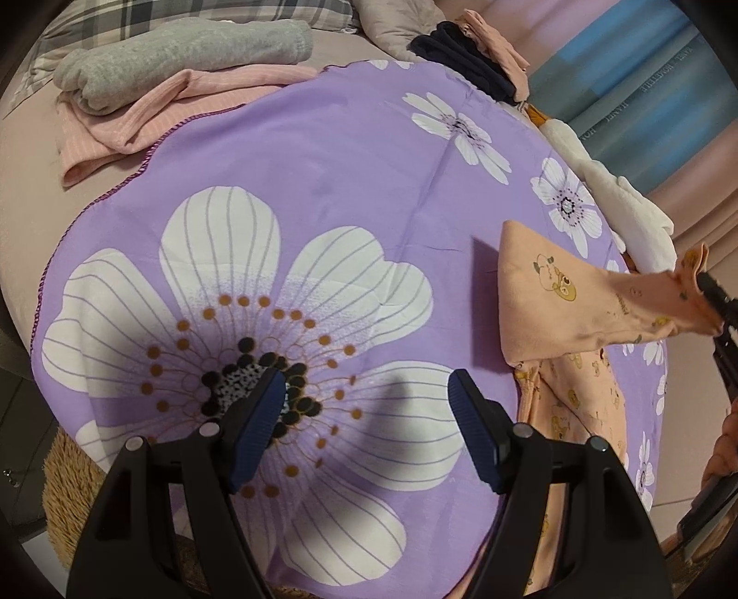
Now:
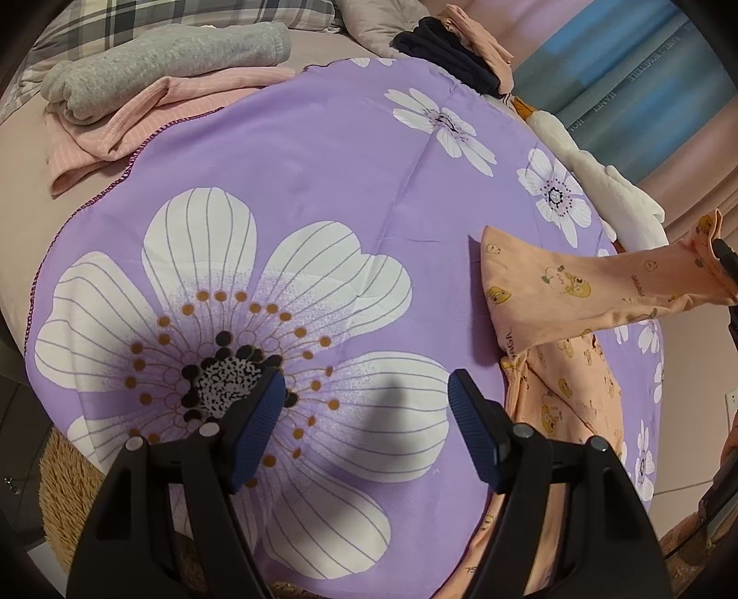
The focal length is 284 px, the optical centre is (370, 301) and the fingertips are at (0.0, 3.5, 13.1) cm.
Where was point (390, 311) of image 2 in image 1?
[413, 320]
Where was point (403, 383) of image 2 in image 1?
[423, 392]
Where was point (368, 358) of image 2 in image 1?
[390, 367]
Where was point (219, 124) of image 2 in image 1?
[239, 121]
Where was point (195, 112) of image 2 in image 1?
[216, 107]
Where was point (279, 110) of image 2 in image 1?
[300, 110]
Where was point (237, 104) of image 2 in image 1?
[258, 102]
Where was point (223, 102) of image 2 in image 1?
[244, 99]
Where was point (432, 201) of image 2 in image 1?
[452, 208]
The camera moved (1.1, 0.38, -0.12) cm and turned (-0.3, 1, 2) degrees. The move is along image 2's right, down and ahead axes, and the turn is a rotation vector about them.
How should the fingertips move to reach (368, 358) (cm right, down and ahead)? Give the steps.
In image 1: (390, 367)
Lens distortion: small
Without the rotation = (390, 367) rotated by (0.3, -1, -2) degrees = (387, 365)
Disparity in x = 387 - 368 = 19 px
Pixels from centre = 387 - 370 = 17 px
Depth = (focal length * move right - pixels from centre * move ahead) / disparity = (284 * 1.1 - 17 * (-0.12)) / 19 = (312.4 - (-2.04)) / 19 = 314.44 / 19 = 16.5 cm
Right of the camera = (x - centre x) * depth / focal length = (368 - 370) * 16.5 / 284 = -0.1 cm
Down from the camera = (y - centre y) * depth / focal length = (358 - 301) * 16.5 / 284 = 3.3 cm
From the fingertips = (right, down, depth) - fingertips = (-0.1, 3.3, 16.5) - (0.0, 3.5, 13.1) = (-0.1, -0.2, 3.4) cm
Is that point where the fingertips would close? no
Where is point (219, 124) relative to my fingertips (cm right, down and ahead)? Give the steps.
In image 1: (239, 121)
Lens distortion: too large to triangulate
Estimated depth ~ 16.3 cm
Right of the camera ~ -11.5 cm
Down from the camera ~ -13.6 cm
From the fingertips = (right, down, depth) - fingertips = (-11.5, -13.6, 16.3) - (0.0, 3.5, 13.1) = (-11.5, -17.1, 3.2) cm
Is that point where the fingertips would close? no
